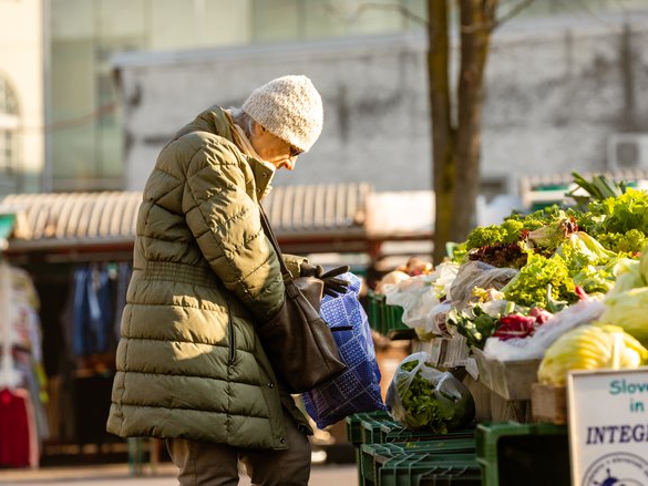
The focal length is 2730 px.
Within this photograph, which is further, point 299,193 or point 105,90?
point 105,90

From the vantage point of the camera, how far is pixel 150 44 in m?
62.1

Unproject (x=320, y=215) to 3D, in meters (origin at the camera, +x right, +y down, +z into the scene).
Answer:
(-0.04, -0.29, 28.89)

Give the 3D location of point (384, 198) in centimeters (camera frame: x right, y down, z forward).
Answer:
(65, -48, 2929)

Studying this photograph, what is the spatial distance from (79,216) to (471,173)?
9.13 m

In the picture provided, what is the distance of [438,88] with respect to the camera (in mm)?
21778

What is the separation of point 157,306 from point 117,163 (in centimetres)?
5650

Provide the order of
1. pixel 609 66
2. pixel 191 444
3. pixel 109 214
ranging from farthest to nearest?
pixel 609 66
pixel 109 214
pixel 191 444

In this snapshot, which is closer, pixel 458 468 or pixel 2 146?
pixel 458 468

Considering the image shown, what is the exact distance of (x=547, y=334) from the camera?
7.61 metres

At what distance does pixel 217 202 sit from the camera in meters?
9.47

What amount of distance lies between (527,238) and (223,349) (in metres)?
2.03

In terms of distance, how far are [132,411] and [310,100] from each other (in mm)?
1419

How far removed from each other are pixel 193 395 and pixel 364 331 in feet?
6.05

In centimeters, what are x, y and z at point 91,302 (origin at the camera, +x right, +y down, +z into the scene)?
(-242, 62, 2840)

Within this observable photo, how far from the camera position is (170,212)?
9.69m

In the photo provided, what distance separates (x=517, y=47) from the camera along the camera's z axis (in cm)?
3846

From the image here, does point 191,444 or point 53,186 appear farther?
point 53,186

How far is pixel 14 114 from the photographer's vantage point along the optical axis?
62962mm

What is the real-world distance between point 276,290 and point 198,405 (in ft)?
2.11

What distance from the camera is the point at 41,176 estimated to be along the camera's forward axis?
64.3 m

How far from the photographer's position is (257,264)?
9634 mm

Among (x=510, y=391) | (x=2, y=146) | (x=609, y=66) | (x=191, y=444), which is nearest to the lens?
(x=510, y=391)
